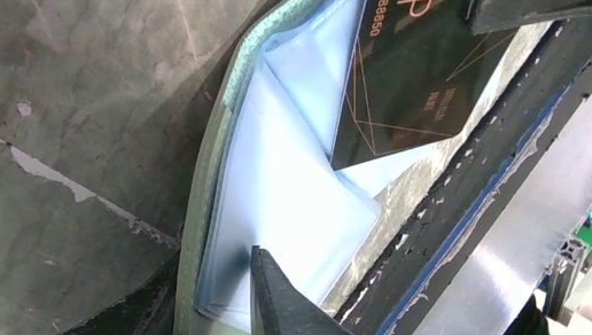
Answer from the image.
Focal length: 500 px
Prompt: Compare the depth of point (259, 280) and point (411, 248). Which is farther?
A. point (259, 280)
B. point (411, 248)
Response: B

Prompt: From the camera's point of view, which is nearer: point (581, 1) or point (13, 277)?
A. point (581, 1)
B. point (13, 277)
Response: B

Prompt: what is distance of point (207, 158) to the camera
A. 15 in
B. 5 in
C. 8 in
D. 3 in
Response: B

